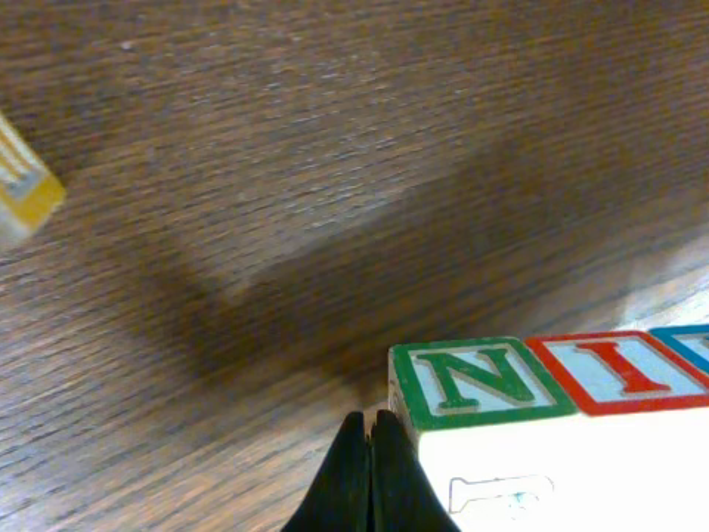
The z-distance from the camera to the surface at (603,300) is 13 cm.
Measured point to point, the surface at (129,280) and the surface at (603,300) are 12 cm apart.
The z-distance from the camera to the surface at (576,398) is 8 cm.
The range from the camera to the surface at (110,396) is 9 cm.
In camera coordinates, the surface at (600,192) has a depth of 12 cm.
